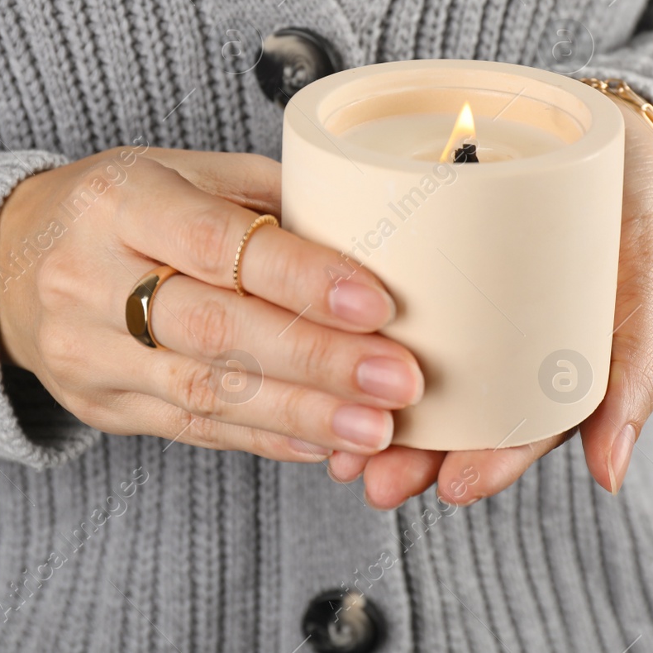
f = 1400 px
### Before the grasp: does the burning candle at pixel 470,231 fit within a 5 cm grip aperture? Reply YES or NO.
NO

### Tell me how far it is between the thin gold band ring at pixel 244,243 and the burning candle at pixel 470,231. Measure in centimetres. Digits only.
6.0

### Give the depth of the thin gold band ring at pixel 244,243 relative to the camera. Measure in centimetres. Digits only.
35.6

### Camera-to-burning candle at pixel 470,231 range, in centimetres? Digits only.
33.5

